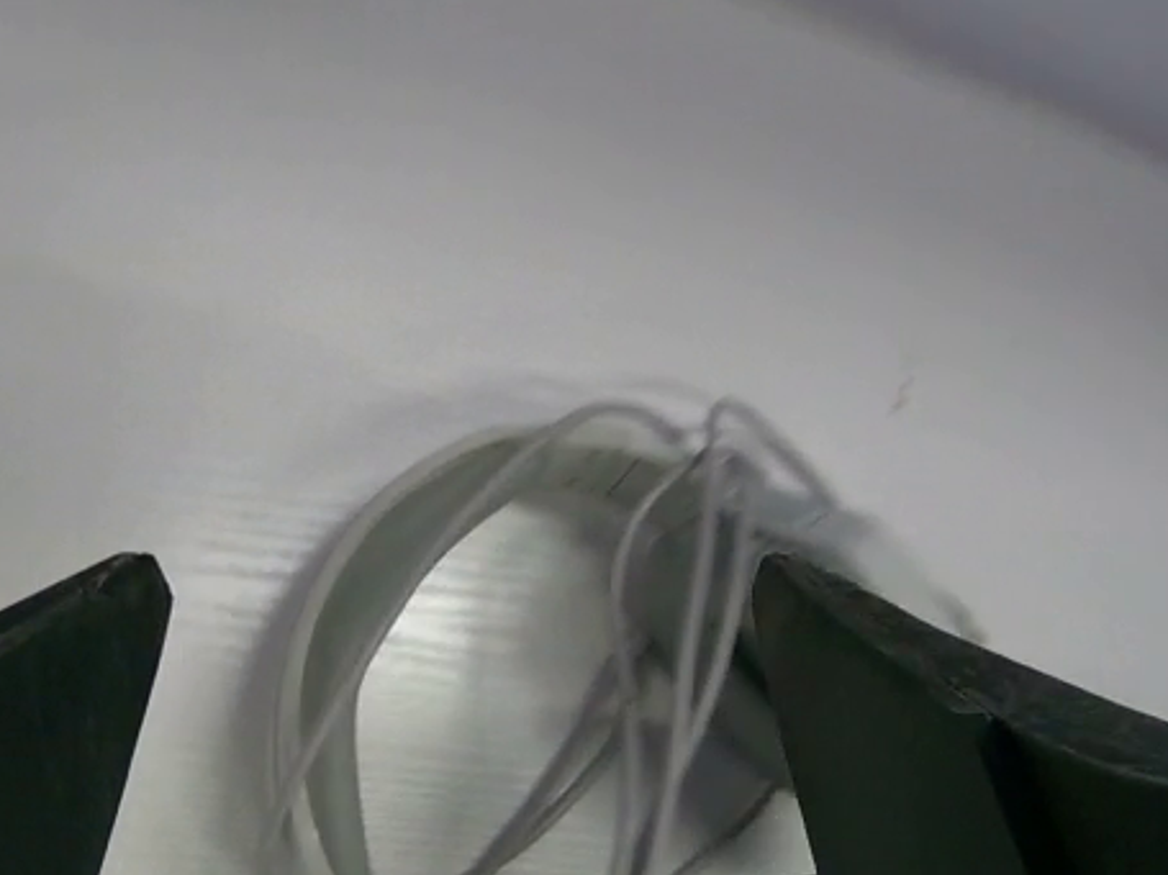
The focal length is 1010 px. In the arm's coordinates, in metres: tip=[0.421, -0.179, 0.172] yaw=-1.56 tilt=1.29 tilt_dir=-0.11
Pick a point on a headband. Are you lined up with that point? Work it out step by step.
Headband: at (340, 678)
Where the gripper would land, going straight down: (257, 707)
Gap right in the picture ~ 0.021 m
Gap up in the picture ~ 0.008 m
Picture right, in the arm's axes = (cos(yaw), sin(yaw)) = (cos(-1.56), sin(-1.56)) = (0.011, -1.000)
Picture up, in the arm's axes = (-sin(yaw), cos(yaw)) = (1.000, 0.011)
Move = gap right * picture right + gap up * picture up = 0.021 * (0.011, -1.000) + 0.008 * (1.000, 0.011) = (0.008, -0.021) m
New position = tip + move = (0.421, -0.179) + (0.008, -0.021) = (0.429, -0.200) m
Distance to move = sqrt(0.008**2 + (-0.021)**2) = 0.022 m
Lined up (within 0.02 m)? 0.022 >= 0.02, so no
